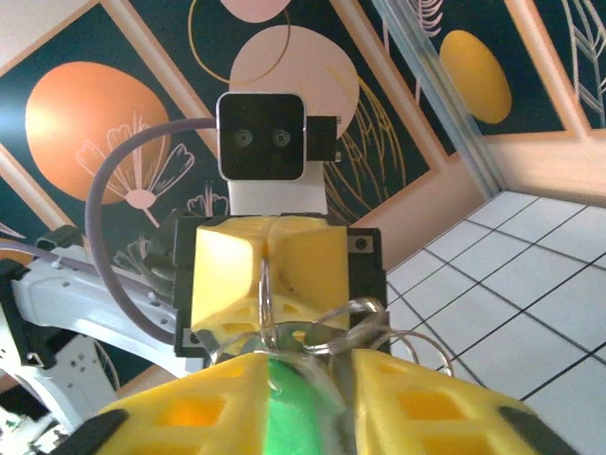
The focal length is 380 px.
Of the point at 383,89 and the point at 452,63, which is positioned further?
the point at 383,89

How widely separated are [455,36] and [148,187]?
626 millimetres

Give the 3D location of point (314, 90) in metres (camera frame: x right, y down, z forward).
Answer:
(0.024, -0.277, 0.735)

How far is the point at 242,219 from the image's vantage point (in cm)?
14.5

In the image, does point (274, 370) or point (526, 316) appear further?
point (526, 316)

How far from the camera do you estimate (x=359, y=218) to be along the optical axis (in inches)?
31.24

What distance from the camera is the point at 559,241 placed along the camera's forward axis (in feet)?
1.728

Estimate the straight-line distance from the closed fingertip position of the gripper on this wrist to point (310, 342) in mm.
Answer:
7

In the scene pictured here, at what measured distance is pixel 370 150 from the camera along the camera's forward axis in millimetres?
769

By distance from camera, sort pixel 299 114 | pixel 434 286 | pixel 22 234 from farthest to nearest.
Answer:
pixel 22 234
pixel 434 286
pixel 299 114

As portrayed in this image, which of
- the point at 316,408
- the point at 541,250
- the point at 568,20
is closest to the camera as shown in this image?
the point at 316,408

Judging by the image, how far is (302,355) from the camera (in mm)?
94

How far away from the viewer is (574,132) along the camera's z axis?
0.524m

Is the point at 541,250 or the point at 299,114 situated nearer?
the point at 299,114

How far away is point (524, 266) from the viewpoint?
1.732ft

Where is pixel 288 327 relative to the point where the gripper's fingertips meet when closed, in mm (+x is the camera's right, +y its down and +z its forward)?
(-6, -9, 7)

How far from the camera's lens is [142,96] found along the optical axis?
704 mm

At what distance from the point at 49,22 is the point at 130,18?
0.138 m

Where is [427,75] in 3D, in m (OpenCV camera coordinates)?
(0.244, -0.304, 0.726)

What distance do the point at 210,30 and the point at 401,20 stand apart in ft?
1.177

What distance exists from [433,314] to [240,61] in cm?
56.8

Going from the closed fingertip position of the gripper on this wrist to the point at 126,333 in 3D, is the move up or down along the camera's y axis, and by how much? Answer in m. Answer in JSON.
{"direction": "down", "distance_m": 0.047}

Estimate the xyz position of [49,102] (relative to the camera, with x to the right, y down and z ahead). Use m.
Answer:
(-0.471, -0.239, 0.689)

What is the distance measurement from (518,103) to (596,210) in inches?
7.85

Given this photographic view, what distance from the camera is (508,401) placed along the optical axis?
0.212 ft

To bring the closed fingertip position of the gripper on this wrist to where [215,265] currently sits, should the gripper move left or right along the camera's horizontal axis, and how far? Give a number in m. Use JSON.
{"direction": "left", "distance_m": 0.028}

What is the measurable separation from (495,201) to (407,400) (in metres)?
0.761
